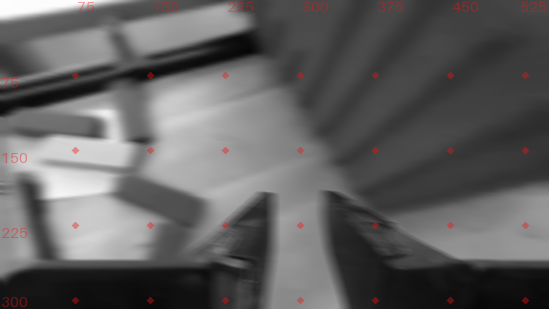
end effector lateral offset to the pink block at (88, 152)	Left: 174 mm
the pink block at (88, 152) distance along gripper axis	130 mm
